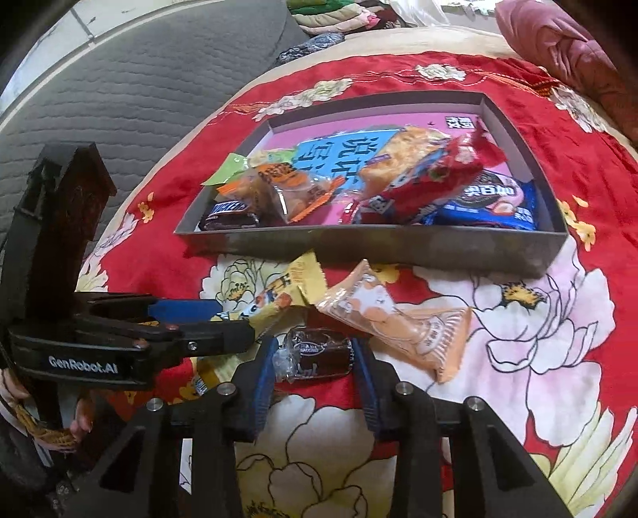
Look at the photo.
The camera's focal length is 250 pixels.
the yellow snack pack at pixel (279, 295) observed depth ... 13.3 centimetres.
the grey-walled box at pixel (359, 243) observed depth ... 13.5 centimetres.
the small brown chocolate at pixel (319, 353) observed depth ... 10.8 centimetres.
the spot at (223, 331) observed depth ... 11.9 centimetres.
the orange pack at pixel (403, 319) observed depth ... 10.4 centimetres.
